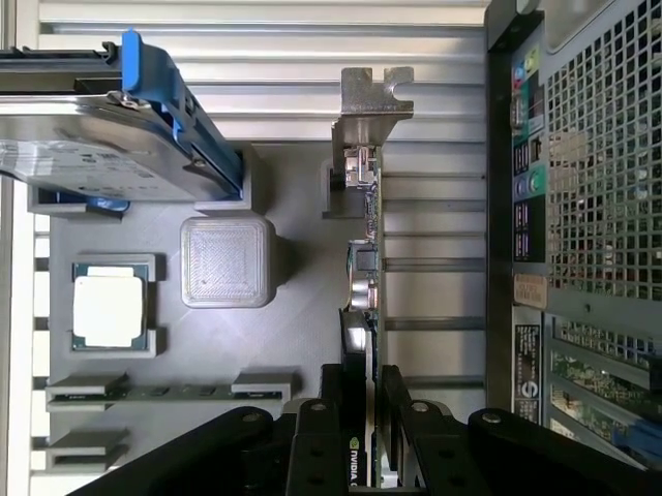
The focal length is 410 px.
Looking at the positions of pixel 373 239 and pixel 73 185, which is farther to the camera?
pixel 73 185

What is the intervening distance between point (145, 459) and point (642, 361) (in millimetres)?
165

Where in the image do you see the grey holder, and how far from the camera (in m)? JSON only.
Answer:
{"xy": [300, 331], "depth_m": 0.265}

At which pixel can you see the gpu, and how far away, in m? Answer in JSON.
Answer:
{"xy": [364, 259], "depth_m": 0.165}

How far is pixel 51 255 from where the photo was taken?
0.867ft

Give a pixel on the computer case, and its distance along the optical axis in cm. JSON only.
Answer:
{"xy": [579, 207], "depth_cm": 18.7}

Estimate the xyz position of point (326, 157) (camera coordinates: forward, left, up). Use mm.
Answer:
(269, 3, 62)

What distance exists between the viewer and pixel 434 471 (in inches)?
3.23

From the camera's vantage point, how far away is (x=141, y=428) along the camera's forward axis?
0.262 metres

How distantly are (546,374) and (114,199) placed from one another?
286mm

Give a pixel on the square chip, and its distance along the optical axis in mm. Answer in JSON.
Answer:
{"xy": [109, 310], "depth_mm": 248}

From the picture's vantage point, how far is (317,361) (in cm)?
26.5

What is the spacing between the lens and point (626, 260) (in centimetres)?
15.7

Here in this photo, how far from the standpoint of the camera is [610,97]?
166 mm

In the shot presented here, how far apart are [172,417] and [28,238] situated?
0.153m

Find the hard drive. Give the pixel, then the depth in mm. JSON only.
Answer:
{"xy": [93, 155], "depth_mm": 162}

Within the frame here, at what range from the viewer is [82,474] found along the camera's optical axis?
0.268m

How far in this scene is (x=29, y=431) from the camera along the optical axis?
0.879 feet

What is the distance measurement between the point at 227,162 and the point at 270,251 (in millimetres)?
93

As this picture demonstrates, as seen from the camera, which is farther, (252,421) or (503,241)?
(503,241)

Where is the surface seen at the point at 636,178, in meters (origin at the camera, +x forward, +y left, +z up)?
(0.151, -0.114, 0.028)

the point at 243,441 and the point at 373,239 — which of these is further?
the point at 373,239
